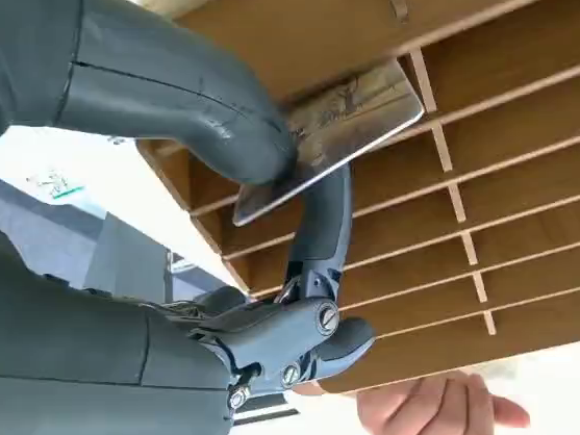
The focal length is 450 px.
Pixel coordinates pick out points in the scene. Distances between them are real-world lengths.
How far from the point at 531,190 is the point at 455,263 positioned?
1.81 inches

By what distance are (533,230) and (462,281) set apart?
4.1cm

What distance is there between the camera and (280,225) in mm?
186

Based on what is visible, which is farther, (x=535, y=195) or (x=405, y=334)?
(x=405, y=334)

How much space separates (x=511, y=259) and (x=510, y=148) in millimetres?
60

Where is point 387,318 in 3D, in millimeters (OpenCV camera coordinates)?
(49, 51, 229)

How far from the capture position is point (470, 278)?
223 millimetres

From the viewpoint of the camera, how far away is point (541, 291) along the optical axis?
0.210 m

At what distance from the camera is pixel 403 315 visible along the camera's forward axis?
228 mm

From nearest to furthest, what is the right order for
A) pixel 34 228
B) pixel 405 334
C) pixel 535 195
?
pixel 535 195, pixel 405 334, pixel 34 228

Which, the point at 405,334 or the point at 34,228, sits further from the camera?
the point at 34,228

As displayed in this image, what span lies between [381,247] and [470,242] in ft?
0.122

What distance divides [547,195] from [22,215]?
181.1 cm

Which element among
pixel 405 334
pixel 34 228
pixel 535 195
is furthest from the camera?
pixel 34 228

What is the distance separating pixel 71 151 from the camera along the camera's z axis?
0.214m

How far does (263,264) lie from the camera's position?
0.670ft

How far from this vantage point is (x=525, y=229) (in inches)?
7.94

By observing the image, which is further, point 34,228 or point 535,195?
point 34,228

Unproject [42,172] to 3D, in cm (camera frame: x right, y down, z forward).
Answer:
(-12.5, -2.3, 22.3)

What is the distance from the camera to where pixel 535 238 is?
0.653ft

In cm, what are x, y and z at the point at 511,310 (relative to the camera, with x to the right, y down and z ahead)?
(11.4, 4.8, 23.4)

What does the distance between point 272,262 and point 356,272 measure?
0.045 m

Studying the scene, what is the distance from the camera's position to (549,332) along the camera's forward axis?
0.225m
